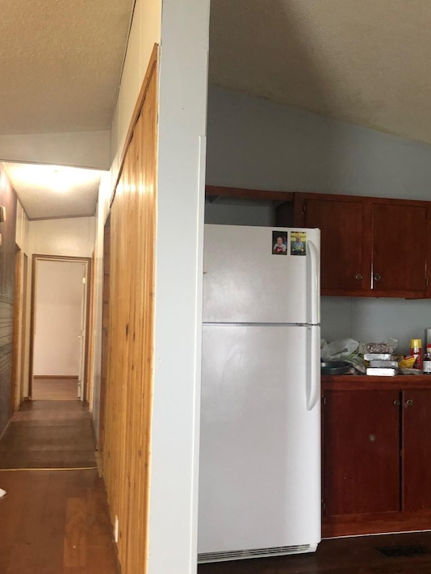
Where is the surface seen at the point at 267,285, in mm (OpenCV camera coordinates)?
(263, -7, 2811)

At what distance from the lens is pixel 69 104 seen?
376 centimetres

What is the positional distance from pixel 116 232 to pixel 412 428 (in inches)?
81.6

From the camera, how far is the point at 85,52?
3052mm

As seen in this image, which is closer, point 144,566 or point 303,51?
point 144,566

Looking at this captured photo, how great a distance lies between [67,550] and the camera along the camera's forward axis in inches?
106

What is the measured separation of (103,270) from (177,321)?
300 cm

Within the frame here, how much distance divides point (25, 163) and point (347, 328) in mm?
2697

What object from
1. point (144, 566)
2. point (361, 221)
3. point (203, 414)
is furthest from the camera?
point (361, 221)

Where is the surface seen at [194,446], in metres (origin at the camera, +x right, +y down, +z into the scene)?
(-0.07, 0.52, 1.78)

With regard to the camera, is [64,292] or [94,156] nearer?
[94,156]

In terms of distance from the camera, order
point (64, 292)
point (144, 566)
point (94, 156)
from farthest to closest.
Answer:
point (64, 292), point (94, 156), point (144, 566)

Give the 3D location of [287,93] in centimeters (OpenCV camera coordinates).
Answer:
(47, -127, 369)

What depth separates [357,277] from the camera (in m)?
3.50

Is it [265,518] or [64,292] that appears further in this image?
[64,292]

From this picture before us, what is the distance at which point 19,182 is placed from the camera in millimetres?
5599

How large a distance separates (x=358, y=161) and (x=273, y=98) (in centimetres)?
75

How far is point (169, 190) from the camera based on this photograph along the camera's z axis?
1791 millimetres

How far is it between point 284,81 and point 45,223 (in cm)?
512

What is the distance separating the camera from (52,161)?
4305 millimetres

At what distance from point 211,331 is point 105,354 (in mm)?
1632

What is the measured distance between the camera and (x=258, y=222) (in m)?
3.79

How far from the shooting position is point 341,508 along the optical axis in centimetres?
302
